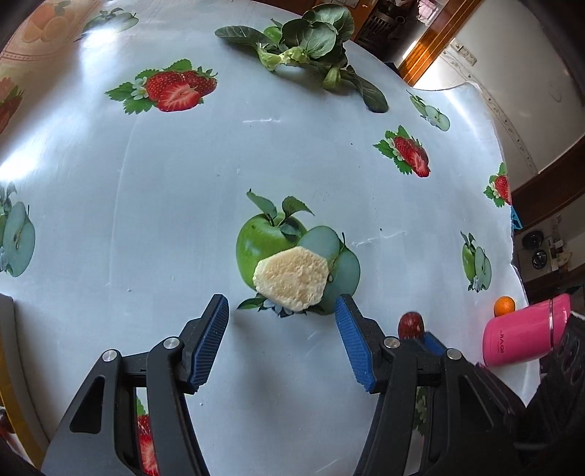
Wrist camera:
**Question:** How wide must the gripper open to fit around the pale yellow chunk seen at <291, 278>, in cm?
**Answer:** 3.6 centimetres

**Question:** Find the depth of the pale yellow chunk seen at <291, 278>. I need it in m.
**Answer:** 0.109 metres

